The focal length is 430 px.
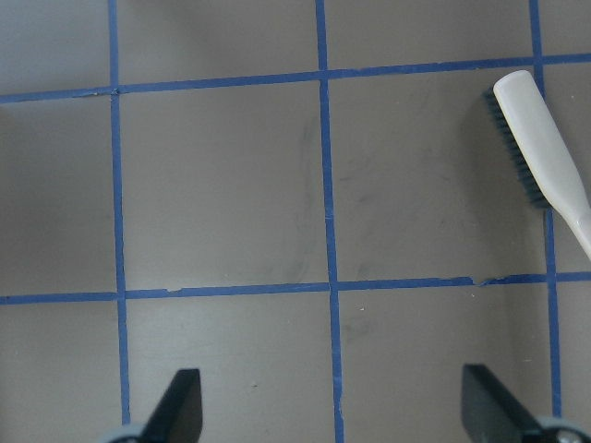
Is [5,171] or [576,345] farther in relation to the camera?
[5,171]

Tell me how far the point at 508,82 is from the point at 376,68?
138 millimetres

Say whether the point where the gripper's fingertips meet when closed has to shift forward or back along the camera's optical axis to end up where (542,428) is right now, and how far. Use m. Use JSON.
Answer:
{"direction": "back", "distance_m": 0.049}

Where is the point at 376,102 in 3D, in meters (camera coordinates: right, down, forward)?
(0.085, -0.130, 0.480)

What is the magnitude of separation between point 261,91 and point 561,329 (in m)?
0.426

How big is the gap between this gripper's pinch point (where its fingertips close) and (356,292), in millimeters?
327

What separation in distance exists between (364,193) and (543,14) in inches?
10.98

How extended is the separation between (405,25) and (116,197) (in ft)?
1.261

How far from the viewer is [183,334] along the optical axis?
0.493 m

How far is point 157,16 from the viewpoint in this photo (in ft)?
1.630

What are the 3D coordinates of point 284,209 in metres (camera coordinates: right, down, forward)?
(-0.019, -0.011, 0.487)

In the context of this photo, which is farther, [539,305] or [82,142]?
[82,142]

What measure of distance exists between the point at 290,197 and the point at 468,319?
0.241 metres

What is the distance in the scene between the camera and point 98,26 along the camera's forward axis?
501 millimetres

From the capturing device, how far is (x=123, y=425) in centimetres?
49.6

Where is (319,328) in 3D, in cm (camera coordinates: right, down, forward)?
(2.0, 12.4, 48.4)

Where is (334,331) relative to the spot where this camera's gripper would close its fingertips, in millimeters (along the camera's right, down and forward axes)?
(27, 68, 323)

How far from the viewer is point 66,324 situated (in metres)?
0.500

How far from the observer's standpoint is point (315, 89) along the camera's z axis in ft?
1.590

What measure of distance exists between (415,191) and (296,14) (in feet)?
0.795

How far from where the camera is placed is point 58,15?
0.505 m

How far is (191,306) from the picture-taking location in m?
0.492

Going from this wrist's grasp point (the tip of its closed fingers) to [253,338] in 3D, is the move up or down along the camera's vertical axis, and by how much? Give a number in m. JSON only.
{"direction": "down", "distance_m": 0.077}

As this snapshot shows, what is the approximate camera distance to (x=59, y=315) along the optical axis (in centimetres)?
50.0
